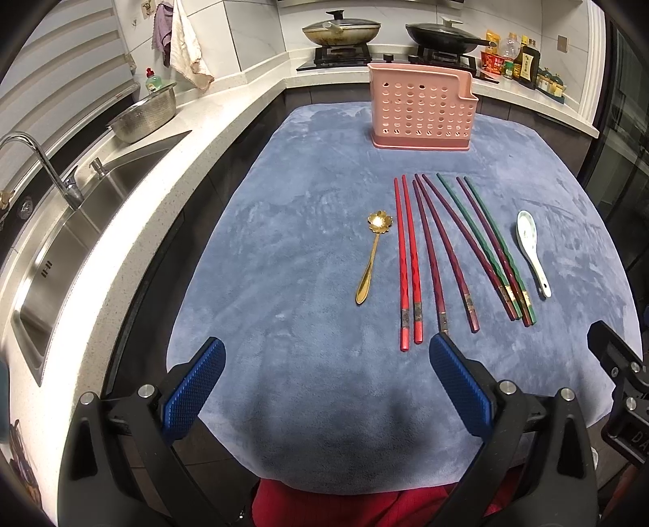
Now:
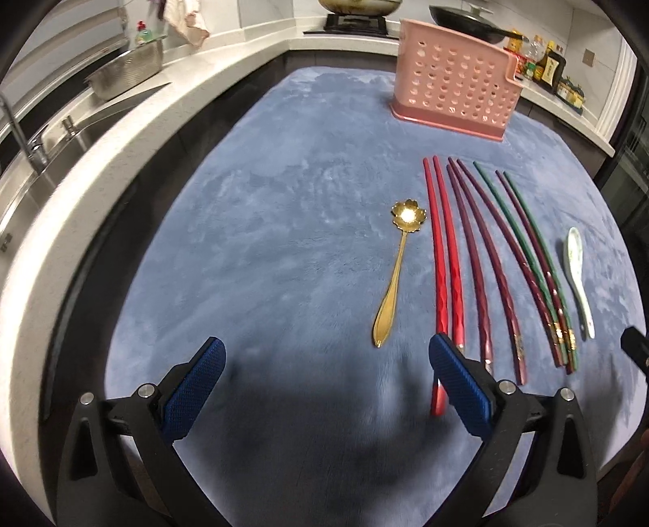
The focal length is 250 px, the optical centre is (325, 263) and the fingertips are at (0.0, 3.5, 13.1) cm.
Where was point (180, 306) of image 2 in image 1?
[229, 294]
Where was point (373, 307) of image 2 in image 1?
[356, 282]
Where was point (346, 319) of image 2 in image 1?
[339, 291]
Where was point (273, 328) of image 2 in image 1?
[293, 300]
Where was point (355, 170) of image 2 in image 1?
[343, 194]
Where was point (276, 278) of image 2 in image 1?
[293, 270]
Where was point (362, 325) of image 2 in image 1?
[349, 294]
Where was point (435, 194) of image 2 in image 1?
[401, 204]
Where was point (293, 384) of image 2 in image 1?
[307, 333]
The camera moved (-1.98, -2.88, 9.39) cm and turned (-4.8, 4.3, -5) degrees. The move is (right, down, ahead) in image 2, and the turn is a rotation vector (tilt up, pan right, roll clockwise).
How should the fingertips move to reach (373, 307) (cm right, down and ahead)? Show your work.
In image 1: (356, 282)
Lens distortion: small
Corrected for the turn = (356, 282) rotated by (4.8, -4.3, 5) degrees = (336, 263)
Parallax in y = 263 - 307 = -44 px
Pixels from centre = 263 - 263 = 0 px
Depth = (focal length * move down - pixels from centre * move ahead) / parallax = (250 * (-2.88) - 0 * 9.39) / (-44) = (-720 - 0) / (-44) = -720 / (-44) = 16.4 cm
Right of the camera = (x - centre x) * depth / focal length = (373 - 325) * 16.4 / 250 = 3.1 cm
Down from the camera = (y - centre y) * depth / focal length = (307 - 263) * 16.4 / 250 = 2.9 cm
From the fingertips = (right, down, depth) - fingertips = (3.1, 2.9, 16.4) - (0.0, 3.5, 13.1) = (3.1, -0.6, 3.3) cm
Between the fingers? no
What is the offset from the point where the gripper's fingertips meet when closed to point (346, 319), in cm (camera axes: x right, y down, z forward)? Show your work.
In image 1: (339, 291)
Lens distortion: small
Corrected for the turn = (339, 291) rotated by (4.8, -4.3, 5) degrees = (319, 270)
Parallax in y = 270 - 319 = -49 px
Pixels from centre = 270 - 263 = 7 px
Depth = (focal length * move down - pixels from centre * move ahead) / parallax = (250 * (-2.88) - 7 * 9.39) / (-49) = (-720 - 65.73) / (-49) = -785.73 / (-49) = 16.0 cm
Right of the camera = (x - centre x) * depth / focal length = (346 - 325) * 16.0 / 250 = 1.3 cm
Down from the camera = (y - centre y) * depth / focal length = (319 - 263) * 16.0 / 250 = 3.6 cm
From the fingertips = (right, down, depth) - fingertips = (1.3, 3.6, 16.0) - (0.0, 3.5, 13.1) = (1.3, 0.1, 2.9) cm
Between the fingers? no
